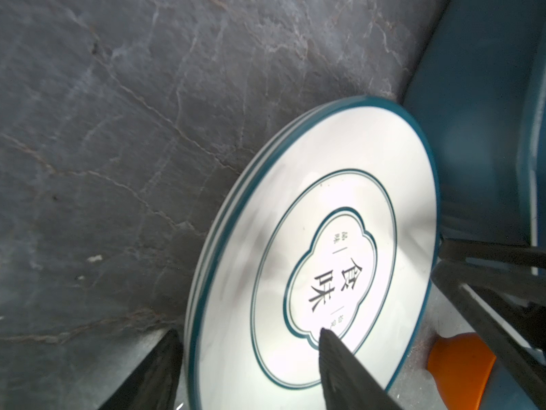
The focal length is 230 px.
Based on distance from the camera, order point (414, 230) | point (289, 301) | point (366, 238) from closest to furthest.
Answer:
point (289, 301) → point (366, 238) → point (414, 230)

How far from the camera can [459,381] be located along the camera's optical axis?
279 millimetres

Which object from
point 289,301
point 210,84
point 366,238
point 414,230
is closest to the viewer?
point 210,84

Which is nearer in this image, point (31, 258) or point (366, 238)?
point (31, 258)

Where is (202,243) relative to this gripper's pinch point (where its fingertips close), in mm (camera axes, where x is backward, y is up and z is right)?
(-11, 35, -23)

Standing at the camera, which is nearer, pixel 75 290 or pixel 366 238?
pixel 75 290

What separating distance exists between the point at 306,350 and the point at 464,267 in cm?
10.4

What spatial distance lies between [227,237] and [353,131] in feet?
0.258

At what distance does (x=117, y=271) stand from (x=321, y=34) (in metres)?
0.147

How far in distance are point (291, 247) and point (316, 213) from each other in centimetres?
2.1

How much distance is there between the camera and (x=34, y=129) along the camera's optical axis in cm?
6.4

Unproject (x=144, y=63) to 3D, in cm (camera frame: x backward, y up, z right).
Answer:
(-8.0, 4.8, -4.7)

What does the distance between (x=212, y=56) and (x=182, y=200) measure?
5.8 cm

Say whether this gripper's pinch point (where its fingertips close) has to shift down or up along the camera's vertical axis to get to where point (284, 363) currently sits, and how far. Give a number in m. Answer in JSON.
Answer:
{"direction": "down", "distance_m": 0.030}

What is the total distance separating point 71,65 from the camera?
0.068 m

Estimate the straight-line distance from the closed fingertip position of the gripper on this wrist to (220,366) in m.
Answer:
0.017

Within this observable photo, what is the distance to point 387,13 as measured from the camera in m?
0.158

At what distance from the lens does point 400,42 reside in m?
0.172

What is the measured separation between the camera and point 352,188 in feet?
0.436

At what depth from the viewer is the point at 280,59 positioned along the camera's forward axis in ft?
0.376

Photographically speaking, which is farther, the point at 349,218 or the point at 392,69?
the point at 392,69

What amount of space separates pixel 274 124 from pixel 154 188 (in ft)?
0.216

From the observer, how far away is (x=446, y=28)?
0.170 metres

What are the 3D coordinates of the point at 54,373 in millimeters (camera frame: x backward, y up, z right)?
(-75, -58, -81)

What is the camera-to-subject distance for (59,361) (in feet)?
0.249

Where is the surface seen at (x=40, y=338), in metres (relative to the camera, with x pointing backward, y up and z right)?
(-0.072, -0.044, -0.082)

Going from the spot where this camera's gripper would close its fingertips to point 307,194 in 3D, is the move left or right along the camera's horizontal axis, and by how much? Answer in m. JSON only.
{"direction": "right", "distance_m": 0.026}
